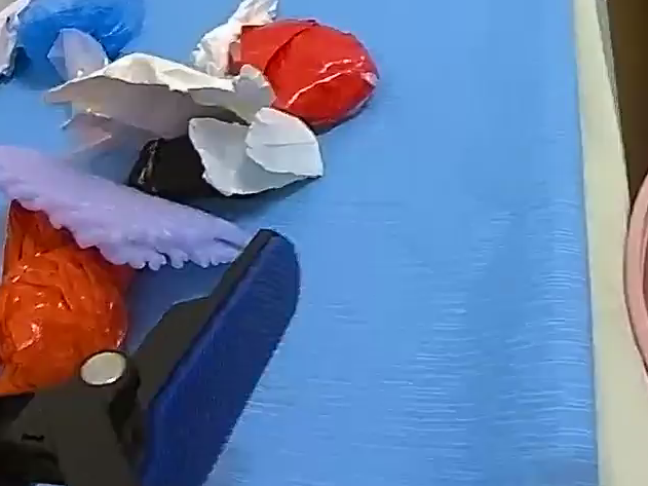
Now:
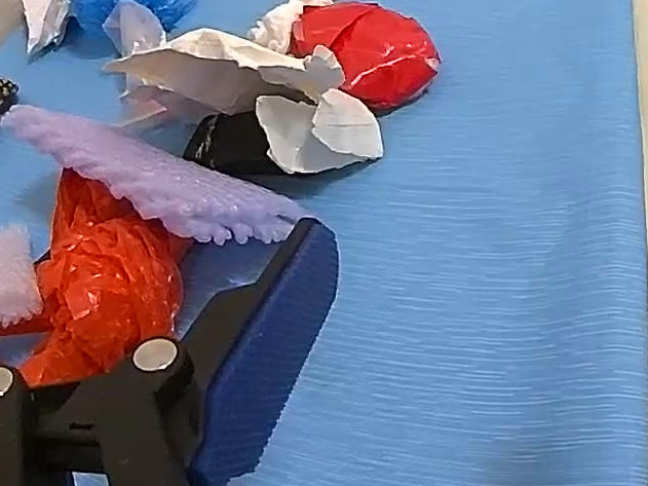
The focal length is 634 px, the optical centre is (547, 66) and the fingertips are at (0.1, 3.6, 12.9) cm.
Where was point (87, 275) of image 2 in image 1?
[30, 306]
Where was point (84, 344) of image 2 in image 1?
[29, 374]
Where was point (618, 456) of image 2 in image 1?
[566, 471]
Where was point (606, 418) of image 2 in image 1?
[551, 432]
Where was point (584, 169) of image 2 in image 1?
[523, 178]
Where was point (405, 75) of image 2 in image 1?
[342, 91]
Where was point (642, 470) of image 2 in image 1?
[591, 484]
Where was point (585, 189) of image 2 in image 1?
[524, 199]
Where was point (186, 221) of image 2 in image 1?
[119, 249]
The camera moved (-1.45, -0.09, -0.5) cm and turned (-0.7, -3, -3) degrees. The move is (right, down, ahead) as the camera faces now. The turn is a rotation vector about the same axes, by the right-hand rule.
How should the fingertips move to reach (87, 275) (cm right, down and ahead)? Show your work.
In image 1: (30, 306)
Lens distortion: too large to triangulate
Estimated depth ~ 15.8 cm
Right of the camera ~ -15.0 cm
Down from the camera ~ 6.9 cm
Offset = (right, down, depth) - fingertips = (-15.0, 6.9, 15.8) - (0.1, 3.6, 12.9) = (-15.1, 3.3, 2.9) cm
Between the fingers? no
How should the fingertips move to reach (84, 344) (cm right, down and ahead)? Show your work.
In image 1: (29, 374)
Lens distortion: too large to triangulate
Estimated depth ~ 14.4 cm
Right of the camera ~ -14.5 cm
Down from the camera ~ 8.7 cm
Offset = (right, down, depth) - fingertips = (-14.5, 8.7, 14.4) - (0.1, 3.6, 12.9) = (-14.6, 5.1, 1.5) cm
Between the fingers? no
